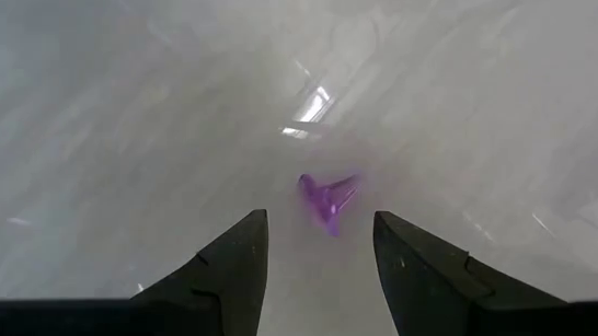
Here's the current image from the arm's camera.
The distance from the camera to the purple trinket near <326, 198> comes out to 0.13 m.
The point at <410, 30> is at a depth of 0.12 m.
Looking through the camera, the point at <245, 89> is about 0.12 m away.
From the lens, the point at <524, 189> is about 0.15 m away.
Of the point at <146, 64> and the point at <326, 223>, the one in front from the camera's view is the point at <146, 64>.
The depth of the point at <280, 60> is 0.12 m.
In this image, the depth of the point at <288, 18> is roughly 0.11 m.
